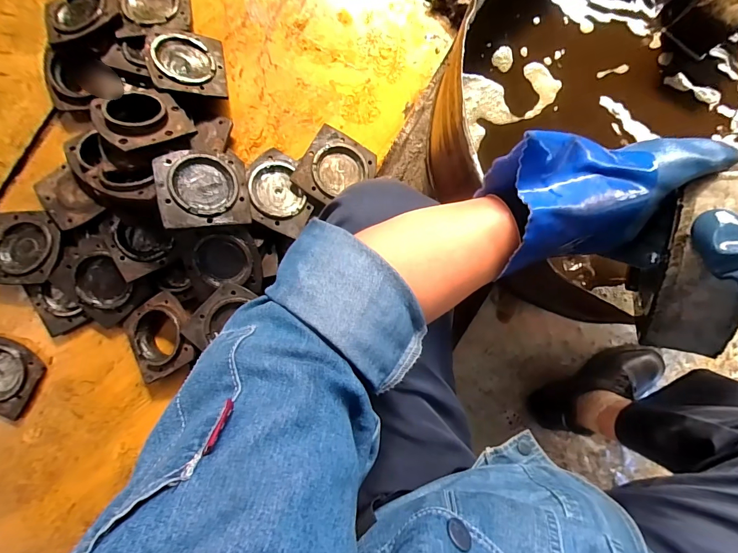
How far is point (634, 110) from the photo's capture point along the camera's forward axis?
0.541 m

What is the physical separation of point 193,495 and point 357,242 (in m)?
0.161

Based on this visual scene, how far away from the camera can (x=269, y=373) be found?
186 mm

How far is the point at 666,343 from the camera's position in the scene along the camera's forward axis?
1.149 feet

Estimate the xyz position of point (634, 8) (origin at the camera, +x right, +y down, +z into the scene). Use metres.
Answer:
(0.380, -0.384, 0.547)

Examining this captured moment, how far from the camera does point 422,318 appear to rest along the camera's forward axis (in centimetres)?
27.3

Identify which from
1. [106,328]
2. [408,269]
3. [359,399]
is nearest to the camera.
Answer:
[359,399]

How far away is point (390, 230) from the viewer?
271 mm

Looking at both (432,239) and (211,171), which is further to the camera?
(211,171)

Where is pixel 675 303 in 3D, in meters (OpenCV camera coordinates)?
(0.263, 0.023, 0.328)

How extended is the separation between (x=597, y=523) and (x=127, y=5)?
4.132ft

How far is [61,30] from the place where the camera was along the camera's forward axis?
2.966ft

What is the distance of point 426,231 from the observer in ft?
0.898

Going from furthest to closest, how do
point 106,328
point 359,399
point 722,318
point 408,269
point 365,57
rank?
point 106,328 > point 365,57 > point 722,318 > point 408,269 > point 359,399

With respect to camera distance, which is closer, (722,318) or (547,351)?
(722,318)

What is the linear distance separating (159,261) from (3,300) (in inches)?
41.57

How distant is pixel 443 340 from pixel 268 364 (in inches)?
8.56

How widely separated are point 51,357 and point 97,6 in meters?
1.014

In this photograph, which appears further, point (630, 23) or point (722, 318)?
point (630, 23)

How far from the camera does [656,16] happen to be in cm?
54.4

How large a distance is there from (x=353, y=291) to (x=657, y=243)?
0.288m

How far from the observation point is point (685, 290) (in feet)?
1.046

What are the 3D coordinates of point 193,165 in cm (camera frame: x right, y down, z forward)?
(-35.7, -22.5, 77.5)
